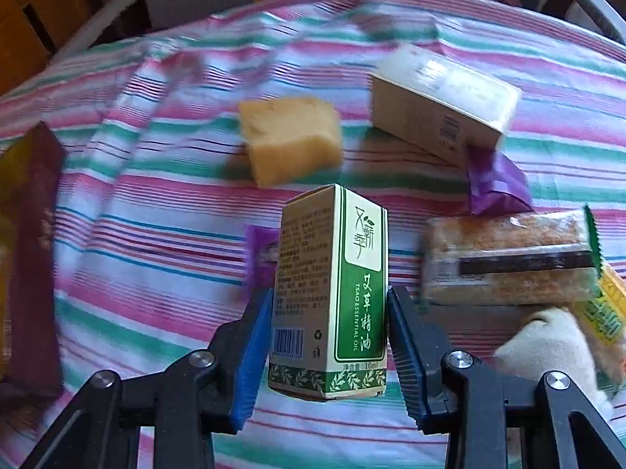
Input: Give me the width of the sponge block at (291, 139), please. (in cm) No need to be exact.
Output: It measures about 7 cm.
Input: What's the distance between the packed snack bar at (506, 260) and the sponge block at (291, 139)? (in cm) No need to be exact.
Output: Looks like 15 cm.
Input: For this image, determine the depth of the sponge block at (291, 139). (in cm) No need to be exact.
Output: 21 cm.
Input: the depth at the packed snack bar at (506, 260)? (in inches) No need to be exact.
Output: Around 6 in.
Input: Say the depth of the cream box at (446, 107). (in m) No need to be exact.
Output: 0.19 m.
